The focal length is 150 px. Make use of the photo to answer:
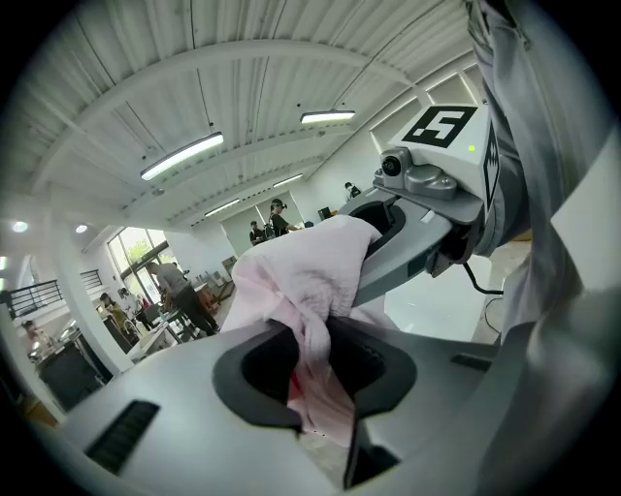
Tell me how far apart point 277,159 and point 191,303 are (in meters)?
3.943

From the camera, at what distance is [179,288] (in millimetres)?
1857

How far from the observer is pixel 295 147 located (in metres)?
3.414

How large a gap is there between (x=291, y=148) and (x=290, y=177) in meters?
1.550

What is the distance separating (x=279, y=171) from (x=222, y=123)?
2998 millimetres

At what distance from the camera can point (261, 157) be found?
311.9 cm

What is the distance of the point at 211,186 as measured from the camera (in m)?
3.142

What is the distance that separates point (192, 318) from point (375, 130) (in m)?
5.832

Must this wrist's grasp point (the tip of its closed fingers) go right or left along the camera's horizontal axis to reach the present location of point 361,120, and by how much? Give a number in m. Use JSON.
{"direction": "right", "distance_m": 1.284}

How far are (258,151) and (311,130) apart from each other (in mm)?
1365

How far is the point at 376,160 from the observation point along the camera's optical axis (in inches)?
139.33

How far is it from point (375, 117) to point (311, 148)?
1965 mm

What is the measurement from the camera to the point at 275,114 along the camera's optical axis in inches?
73.73

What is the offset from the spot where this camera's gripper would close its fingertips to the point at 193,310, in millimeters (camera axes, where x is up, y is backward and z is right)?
(-1025, -1881, -2001)

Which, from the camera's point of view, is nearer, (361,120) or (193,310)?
(193,310)

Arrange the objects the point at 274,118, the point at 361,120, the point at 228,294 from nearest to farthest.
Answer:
the point at 274,118, the point at 361,120, the point at 228,294

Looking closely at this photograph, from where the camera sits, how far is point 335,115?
6.700 feet

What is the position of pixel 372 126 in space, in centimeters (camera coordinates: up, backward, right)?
(320.2, -304.2, 161.9)

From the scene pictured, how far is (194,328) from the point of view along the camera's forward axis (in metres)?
2.254

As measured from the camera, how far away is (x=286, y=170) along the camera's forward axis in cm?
449.7

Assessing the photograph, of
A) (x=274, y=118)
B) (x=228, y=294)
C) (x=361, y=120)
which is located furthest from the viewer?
(x=228, y=294)

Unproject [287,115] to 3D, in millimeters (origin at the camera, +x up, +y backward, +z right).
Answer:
(2308, -2031, -401)

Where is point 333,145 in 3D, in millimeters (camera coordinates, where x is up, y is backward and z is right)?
(3294, -4149, 730)

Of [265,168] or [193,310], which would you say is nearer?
[193,310]

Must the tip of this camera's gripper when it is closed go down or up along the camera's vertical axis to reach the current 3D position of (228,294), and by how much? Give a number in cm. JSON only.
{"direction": "down", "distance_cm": 144.5}

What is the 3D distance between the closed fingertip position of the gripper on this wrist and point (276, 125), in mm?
3146
